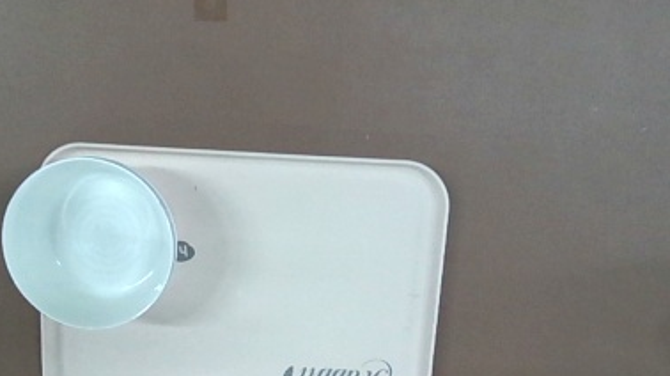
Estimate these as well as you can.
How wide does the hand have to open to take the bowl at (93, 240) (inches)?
4.7
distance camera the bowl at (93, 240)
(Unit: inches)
20.1
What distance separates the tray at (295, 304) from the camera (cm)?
53.4
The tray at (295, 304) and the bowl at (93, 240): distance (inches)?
6.3
